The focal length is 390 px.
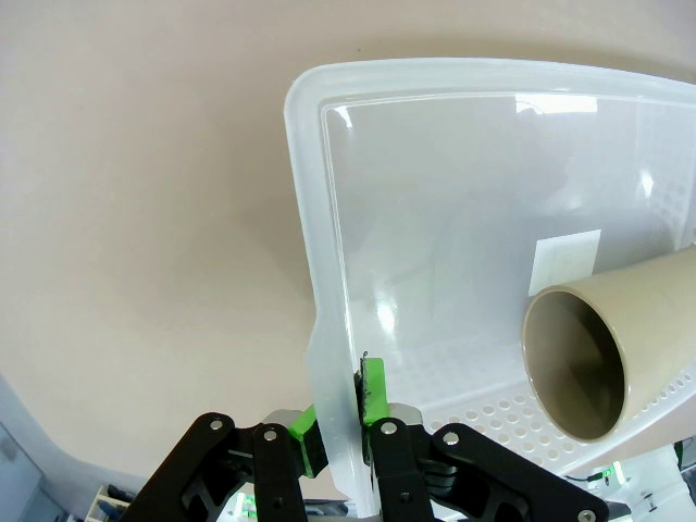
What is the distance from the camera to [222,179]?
219 mm

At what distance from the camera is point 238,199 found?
225mm

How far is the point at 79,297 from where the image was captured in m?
0.271

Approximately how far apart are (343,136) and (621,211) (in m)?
0.176

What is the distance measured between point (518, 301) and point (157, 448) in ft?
1.278

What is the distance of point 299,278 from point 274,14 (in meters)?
0.158

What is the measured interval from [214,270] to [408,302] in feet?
0.417

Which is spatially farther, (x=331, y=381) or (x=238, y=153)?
(x=238, y=153)

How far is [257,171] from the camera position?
0.709ft

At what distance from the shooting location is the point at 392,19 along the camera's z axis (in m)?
0.172

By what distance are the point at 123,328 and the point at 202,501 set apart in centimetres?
24.8

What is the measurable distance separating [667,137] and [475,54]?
136 mm

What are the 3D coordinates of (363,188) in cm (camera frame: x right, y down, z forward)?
(0.7, -3.6, 18.2)

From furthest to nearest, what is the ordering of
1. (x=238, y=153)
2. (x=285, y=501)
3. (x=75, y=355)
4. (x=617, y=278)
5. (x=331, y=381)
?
(x=75, y=355), (x=238, y=153), (x=617, y=278), (x=331, y=381), (x=285, y=501)

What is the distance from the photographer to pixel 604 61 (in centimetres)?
17.0

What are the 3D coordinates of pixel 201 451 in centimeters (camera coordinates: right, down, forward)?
(-3.8, 4.8, 8.9)

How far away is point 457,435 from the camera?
95 millimetres

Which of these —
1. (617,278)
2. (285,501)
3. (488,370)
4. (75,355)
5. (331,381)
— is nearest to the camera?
(285,501)

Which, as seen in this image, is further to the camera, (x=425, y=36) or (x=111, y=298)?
(x=111, y=298)

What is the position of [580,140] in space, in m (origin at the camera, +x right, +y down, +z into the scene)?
(0.126, -0.068, 0.182)

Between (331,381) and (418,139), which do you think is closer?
(331,381)

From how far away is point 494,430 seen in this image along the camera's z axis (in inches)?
8.38

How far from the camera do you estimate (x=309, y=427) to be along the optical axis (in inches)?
4.28
